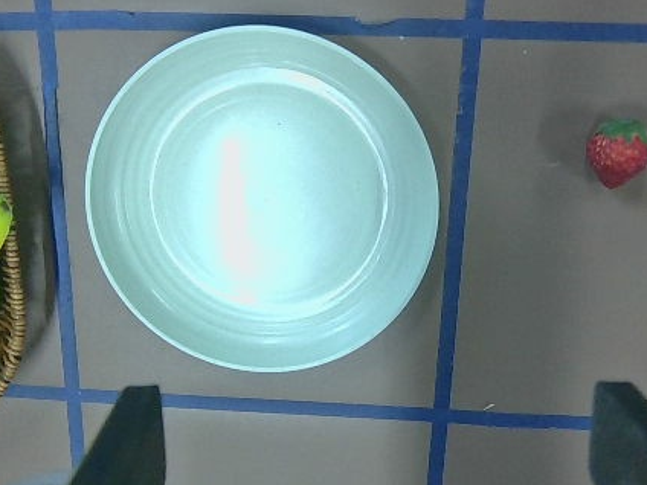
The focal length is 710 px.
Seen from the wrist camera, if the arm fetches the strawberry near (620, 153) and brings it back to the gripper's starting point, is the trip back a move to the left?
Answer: yes
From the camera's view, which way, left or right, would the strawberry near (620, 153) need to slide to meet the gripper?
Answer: left
